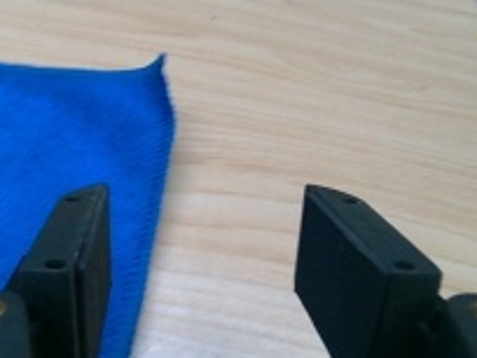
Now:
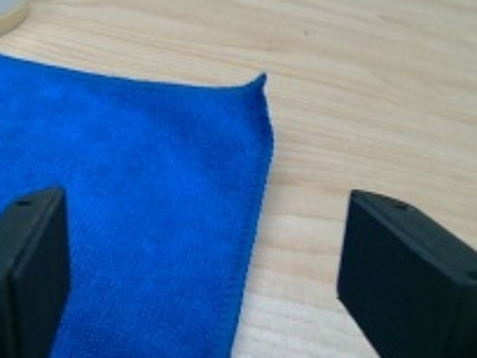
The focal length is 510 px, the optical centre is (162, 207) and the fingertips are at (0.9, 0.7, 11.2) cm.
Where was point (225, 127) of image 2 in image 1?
[129, 109]
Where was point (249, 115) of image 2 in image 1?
[151, 97]
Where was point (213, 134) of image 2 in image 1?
[118, 117]
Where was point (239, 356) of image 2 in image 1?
[146, 333]
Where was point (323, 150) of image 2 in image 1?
[229, 129]
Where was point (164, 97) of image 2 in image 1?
[69, 82]
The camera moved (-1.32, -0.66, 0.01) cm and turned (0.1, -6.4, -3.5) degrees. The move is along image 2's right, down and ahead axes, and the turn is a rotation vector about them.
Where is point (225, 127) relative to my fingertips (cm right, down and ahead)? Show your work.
Same point in image 1: (129, 109)
Lens distortion: small
Corrected for the turn = (129, 109) rotated by (-0.1, 6.4, 3.5) degrees = (192, 110)
Shift in x = 192 − 225 = -33 px
Pixels from centre = 192 − 162 = 30 px
Depth = (focal length × move right − pixels from centre × move ahead) / shift = (510 × (-1.32) − 30 × 0.01) / (-33) = (-673.2 − 0.3) / (-33) = -673.5 / (-33) = 20.4 cm
Right of the camera = (x − centre x) × depth / focal length = (225 − 162) × 20.4 / 510 = 2.5 cm
Down from the camera = (y − centre y) × depth / focal length = (127 − 207) × 20.4 / 510 = -3.2 cm
From the fingertips = (right, down, depth) − fingertips = (2.5, -3.2, 20.4) − (0.9, 0.7, 11.2) = (1.6, -3.9, 9.2) cm
If I closed now, would that point be between the fingertips? no
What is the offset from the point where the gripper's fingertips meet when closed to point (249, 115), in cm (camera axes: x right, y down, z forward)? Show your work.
Same point in image 1: (151, 97)
Lens distortion: small
Corrected for the turn = (151, 97) rotated by (-0.1, 6.4, 3.5) degrees = (215, 99)
Shift in x = 215 − 249 = -34 px
Pixels from centre = 215 − 162 = 53 px
Depth = (focal length × move right − pixels from centre × move ahead) / shift = (510 × (-1.32) − 53 × 0.01) / (-34) = (-673.2 − 0.53) / (-34) = -673.73 / (-34) = 19.8 cm
Right of the camera = (x − centre x) × depth / focal length = (249 − 162) × 19.8 / 510 = 3.4 cm
Down from the camera = (y − centre y) × depth / focal length = (115 − 207) × 19.8 / 510 = -3.6 cm
From the fingertips = (right, down, depth) − fingertips = (3.4, -3.6, 19.8) − (0.9, 0.7, 11.2) = (2.5, -4.3, 8.6) cm
If I closed now, would that point be between the fingertips? no
